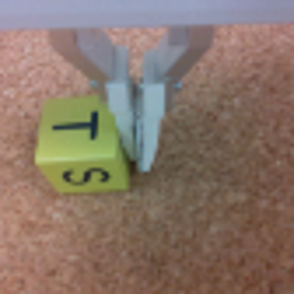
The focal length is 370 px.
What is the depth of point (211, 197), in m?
0.178
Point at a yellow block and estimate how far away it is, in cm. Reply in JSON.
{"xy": [78, 148], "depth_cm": 15.8}
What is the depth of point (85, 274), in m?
0.165
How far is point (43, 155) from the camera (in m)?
0.198
